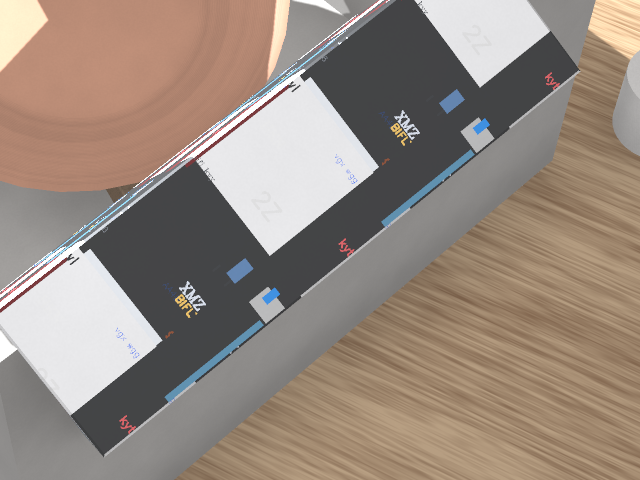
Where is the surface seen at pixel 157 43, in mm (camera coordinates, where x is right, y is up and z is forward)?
(-72, 87, 746)

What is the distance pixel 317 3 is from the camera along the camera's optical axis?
0.812 metres

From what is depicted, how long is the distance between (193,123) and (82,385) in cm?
23.5

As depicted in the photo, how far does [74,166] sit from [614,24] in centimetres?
27.9

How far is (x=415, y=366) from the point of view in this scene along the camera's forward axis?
27.74 inches

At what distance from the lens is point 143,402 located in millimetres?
512

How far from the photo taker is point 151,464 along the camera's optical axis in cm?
64.2

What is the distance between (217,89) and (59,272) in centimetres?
23.8

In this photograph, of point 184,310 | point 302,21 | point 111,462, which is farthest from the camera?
point 302,21

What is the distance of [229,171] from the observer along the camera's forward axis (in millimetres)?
519

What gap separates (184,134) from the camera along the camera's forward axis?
2.363ft

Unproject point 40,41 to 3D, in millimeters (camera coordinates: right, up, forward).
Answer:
(-123, 88, 743)

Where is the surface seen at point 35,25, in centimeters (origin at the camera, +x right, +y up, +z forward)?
(-12.6, 9.5, 74.5)

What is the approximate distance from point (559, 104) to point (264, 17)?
0.134 m

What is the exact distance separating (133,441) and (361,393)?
11.8cm

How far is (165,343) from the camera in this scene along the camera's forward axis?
1.686 feet

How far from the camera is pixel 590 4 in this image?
0.679 metres

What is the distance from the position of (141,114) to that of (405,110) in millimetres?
226

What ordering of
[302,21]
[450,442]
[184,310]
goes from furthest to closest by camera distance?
[302,21] → [450,442] → [184,310]

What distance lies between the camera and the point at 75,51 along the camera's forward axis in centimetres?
74.3

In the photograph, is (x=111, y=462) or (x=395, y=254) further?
(x=395, y=254)

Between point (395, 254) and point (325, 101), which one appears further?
point (395, 254)
